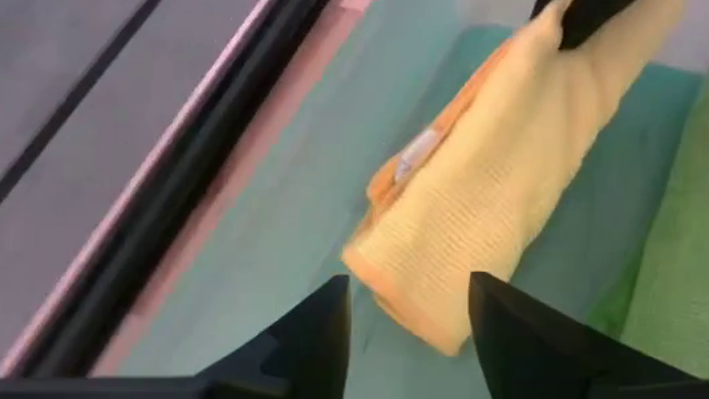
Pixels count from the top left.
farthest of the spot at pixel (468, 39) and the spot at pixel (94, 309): The spot at pixel (468, 39).
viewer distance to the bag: No bag visible.
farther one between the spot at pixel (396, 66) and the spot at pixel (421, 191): The spot at pixel (396, 66).
